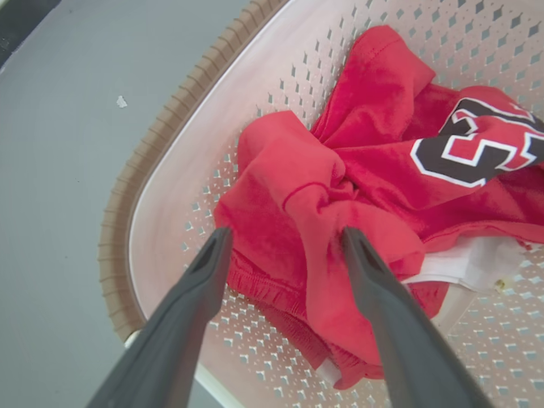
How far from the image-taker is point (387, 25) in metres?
0.194

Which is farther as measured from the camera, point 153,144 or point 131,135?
point 131,135

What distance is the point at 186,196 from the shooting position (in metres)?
0.157

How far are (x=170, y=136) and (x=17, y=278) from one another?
1.034 feet

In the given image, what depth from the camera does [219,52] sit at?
131 mm

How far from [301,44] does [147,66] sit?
26.1cm

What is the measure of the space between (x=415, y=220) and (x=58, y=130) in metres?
0.414

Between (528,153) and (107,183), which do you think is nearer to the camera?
(528,153)

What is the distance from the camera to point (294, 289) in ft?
0.591

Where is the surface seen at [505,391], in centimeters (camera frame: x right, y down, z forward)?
(12.4, 10.0, 13.4)

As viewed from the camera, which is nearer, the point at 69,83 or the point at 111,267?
the point at 111,267

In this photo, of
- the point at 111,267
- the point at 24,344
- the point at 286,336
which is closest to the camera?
the point at 111,267

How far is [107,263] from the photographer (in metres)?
0.123

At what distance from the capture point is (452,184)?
0.158 meters

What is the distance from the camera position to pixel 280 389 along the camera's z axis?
14.6cm

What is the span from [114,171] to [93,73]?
0.150 meters

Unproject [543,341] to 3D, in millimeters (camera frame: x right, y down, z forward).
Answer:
(147, 75, 134)

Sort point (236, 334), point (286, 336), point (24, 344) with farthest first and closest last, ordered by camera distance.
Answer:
point (24, 344), point (286, 336), point (236, 334)

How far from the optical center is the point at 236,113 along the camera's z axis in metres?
0.158

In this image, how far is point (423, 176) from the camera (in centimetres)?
16.5

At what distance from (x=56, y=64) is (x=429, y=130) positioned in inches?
18.58

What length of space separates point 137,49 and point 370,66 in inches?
12.26

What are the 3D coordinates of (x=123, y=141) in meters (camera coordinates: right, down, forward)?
(-0.171, -0.072, 0.326)
